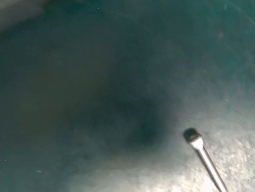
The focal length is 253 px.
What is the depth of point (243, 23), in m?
0.147
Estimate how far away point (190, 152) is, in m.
0.147
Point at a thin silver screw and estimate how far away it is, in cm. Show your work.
Position in the image: (205, 160)
Endpoints: (187, 128), (227, 191)
Apparent size = sqrt((227 - 187)^2 + (191 - 128)^2) = 75 px
Real size: about 4.1 cm
Distance from the camera = focal length * real size / apparent size = 253 * 4.1 / 75 = 13.8 cm
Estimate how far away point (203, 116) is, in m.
0.147
